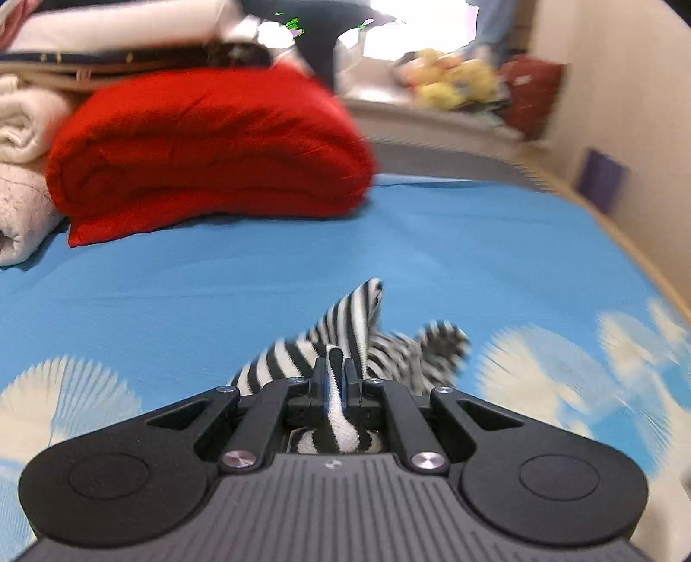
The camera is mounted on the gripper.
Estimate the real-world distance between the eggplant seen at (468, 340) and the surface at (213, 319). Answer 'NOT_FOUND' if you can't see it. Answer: NOT_FOUND
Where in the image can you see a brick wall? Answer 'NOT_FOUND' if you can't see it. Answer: NOT_FOUND
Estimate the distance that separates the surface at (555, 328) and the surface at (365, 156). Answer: 402mm
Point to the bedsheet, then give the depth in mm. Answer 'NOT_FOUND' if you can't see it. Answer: (216, 281), 399mm
